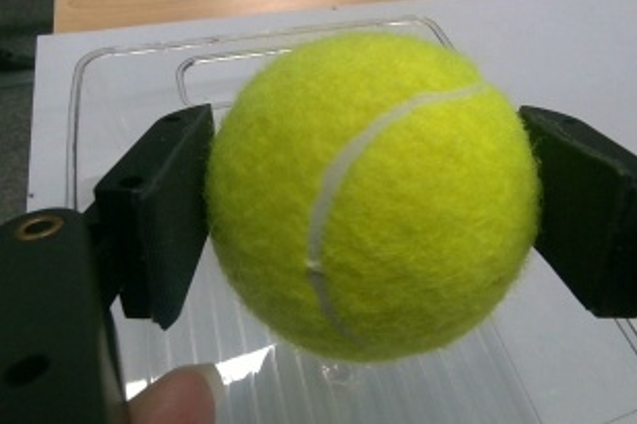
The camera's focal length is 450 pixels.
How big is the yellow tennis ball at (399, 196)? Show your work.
True size: about 6.8 cm
Opposite edges: (207, 196), (538, 196)
Size in the image = 538 - 207 = 331 px
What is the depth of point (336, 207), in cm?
7.6
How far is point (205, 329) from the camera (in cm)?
19.6
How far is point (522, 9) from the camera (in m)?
0.366
